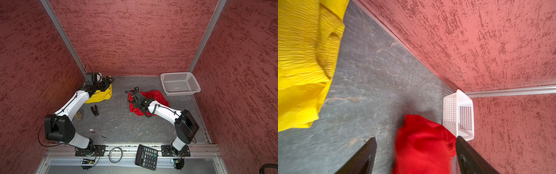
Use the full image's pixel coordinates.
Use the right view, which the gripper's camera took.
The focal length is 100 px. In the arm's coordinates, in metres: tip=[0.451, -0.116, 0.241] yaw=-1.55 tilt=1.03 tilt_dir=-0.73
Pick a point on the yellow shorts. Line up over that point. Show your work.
Yellow shorts: at (305, 60)
Where the gripper would land: (344, 122)
Offset right in the picture ≈ -0.084 m
Offset up in the picture ≈ 0.106 m
Picture right, in the arm's axes = (cos(yaw), sin(yaw)) = (cos(-1.55), sin(-1.55)) = (0.021, -1.000)
Picture up, in the arm's axes = (-sin(yaw), cos(yaw)) = (1.000, 0.021)
Move = offset right × picture right + offset up × picture up = -0.084 × (0.021, -1.000) + 0.106 × (1.000, 0.021) = (0.104, 0.086) m
Target = tip + move = (0.451, -0.116) + (0.104, 0.086) = (0.555, -0.030) m
Distance to move = √(0.104² + 0.086²) = 0.135 m
Lined up before the move (within 0.02 m)? 0.135 ≥ 0.02, so no
